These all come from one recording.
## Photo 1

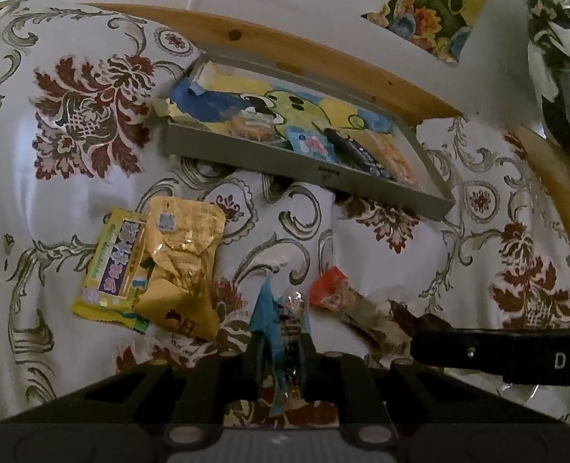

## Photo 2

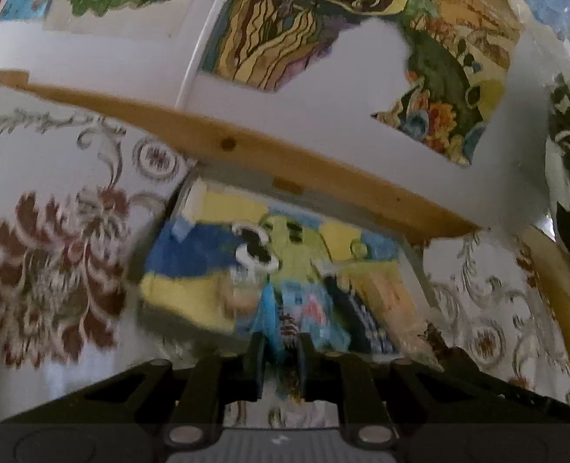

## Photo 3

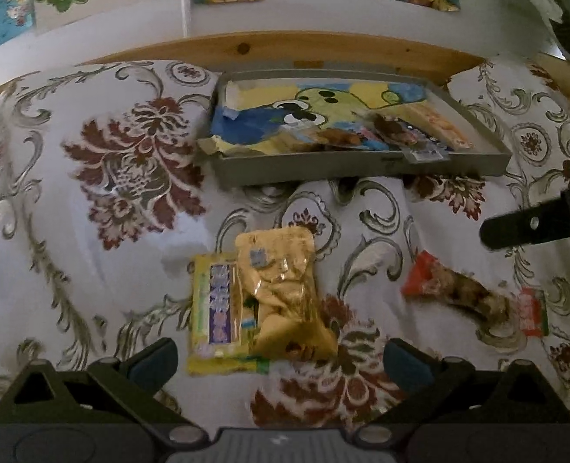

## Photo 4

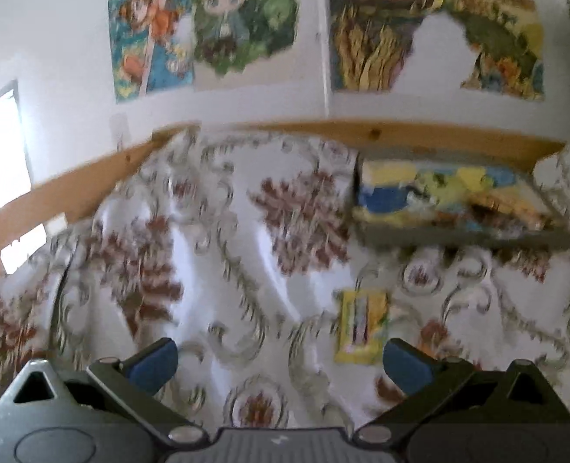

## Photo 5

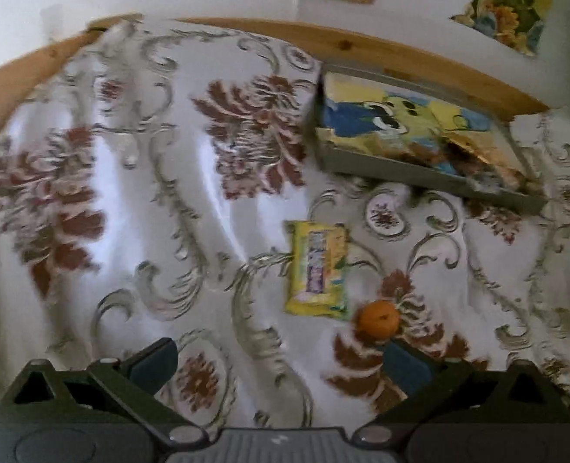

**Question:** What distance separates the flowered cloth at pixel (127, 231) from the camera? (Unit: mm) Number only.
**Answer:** 258

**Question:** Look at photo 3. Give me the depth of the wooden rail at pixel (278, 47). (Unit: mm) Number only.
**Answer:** 466

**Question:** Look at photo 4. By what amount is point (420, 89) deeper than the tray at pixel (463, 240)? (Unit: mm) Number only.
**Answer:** 218

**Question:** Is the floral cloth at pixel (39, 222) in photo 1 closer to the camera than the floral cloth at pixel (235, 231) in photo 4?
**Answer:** yes

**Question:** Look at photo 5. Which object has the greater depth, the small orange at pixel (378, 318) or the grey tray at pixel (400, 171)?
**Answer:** grey tray

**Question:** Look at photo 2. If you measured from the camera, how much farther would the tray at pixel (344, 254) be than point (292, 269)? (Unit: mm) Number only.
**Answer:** 67

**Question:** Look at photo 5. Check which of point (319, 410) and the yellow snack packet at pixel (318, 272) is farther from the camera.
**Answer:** yellow snack packet at pixel (318, 272)

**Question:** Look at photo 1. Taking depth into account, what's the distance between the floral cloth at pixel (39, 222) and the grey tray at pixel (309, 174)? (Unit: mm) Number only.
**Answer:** 260

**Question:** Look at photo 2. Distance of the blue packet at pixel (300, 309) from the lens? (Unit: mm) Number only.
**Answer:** 327

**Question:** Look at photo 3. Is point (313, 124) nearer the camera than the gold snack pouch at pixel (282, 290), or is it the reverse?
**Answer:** gold snack pouch at pixel (282, 290)

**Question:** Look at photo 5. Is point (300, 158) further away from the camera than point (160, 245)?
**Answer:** yes

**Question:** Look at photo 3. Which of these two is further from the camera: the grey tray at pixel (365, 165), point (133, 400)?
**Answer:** grey tray at pixel (365, 165)

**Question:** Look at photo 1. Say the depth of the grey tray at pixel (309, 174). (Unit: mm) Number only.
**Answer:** 335

